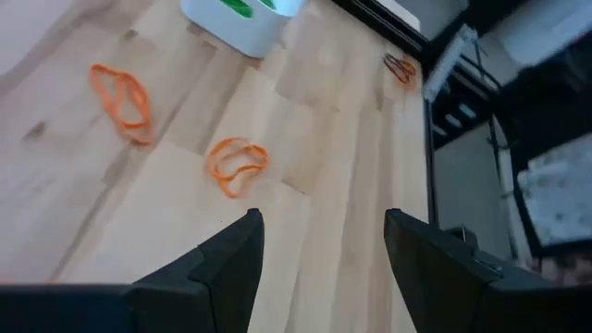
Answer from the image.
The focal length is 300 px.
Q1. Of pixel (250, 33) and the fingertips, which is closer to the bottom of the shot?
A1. The fingertips are closer to the bottom edge than pixel (250, 33).

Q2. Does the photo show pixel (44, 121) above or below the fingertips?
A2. Pixel (44, 121) appears above the fingertips in the photo.

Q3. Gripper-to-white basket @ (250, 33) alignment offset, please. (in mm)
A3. Just 71 mm left and 87 mm up.

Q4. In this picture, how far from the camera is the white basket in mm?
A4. 371 mm.

